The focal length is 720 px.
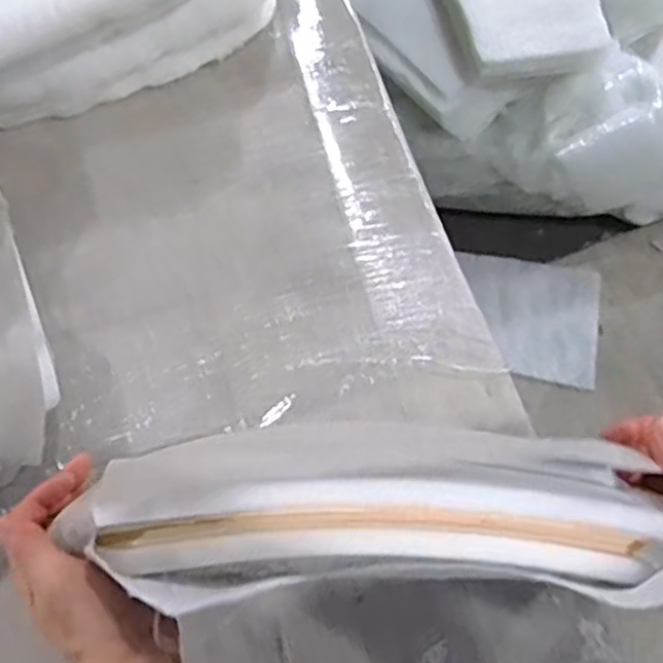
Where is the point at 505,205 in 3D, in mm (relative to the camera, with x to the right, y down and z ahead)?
(363, -267, 1474)

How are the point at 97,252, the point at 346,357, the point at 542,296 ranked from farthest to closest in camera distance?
the point at 542,296, the point at 97,252, the point at 346,357

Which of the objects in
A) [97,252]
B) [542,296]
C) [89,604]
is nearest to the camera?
[89,604]

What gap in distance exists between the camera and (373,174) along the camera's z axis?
80.2 cm

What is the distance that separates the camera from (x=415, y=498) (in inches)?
19.25

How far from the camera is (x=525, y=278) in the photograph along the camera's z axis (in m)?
1.531

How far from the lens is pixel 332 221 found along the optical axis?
77.9 centimetres

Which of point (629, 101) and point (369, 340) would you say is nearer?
point (369, 340)

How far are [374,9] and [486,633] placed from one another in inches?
45.72

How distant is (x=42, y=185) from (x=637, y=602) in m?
0.724

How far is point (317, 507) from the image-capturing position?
490 mm

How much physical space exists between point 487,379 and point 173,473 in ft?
1.086

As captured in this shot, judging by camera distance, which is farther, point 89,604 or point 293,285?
point 293,285

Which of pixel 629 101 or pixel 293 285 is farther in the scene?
pixel 629 101

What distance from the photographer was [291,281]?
2.507 ft

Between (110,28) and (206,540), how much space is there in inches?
21.41

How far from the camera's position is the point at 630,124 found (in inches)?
49.20

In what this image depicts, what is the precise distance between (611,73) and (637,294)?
482 millimetres

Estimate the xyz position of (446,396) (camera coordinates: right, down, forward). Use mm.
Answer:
(111, 59, 702)

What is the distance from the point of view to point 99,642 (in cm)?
45.7

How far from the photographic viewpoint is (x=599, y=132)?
1.296 metres

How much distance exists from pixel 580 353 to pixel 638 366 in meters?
0.115

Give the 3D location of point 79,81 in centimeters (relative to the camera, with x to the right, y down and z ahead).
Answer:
(-28.6, -28.5, 79.9)
